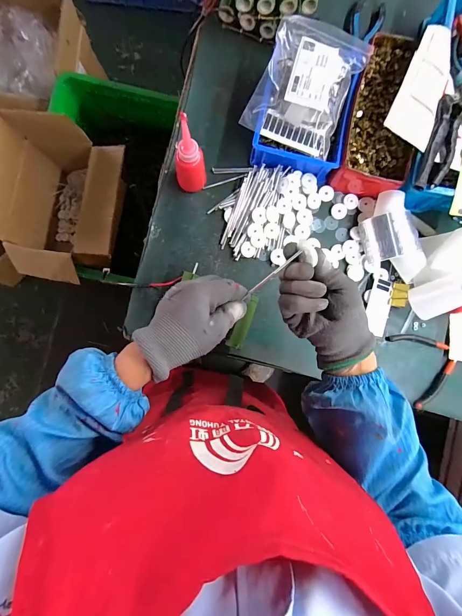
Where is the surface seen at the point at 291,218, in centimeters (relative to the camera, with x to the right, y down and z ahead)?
(10.7, -15.8, 53.1)

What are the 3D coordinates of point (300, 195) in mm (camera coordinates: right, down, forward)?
(124, -199, 531)

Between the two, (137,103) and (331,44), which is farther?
(137,103)

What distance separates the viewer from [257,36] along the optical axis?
1.793 feet

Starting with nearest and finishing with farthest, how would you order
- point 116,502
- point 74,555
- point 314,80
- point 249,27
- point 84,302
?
point 74,555, point 116,502, point 314,80, point 249,27, point 84,302

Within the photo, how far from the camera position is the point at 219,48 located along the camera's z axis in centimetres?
54.2

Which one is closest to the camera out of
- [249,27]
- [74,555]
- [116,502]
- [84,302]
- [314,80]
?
[74,555]

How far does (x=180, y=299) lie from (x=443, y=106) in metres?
0.528

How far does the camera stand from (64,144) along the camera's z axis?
3.063 feet

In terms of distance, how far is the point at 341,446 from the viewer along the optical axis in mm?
335

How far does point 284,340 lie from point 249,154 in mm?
339

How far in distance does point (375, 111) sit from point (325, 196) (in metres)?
0.166

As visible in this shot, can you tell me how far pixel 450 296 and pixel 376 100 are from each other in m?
0.359

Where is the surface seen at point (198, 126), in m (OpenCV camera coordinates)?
(-0.057, -0.319, 0.527)

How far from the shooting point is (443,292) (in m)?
0.477

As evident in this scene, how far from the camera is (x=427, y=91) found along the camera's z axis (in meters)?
0.474

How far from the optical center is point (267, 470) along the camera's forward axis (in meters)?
0.197

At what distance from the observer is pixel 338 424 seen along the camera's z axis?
1.100 ft

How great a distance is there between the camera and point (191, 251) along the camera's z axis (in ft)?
1.721

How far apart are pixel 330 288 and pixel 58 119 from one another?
0.992 m

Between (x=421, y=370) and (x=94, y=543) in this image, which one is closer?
(x=94, y=543)

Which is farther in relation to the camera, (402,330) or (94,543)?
(402,330)

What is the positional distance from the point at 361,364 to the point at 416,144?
1.219ft
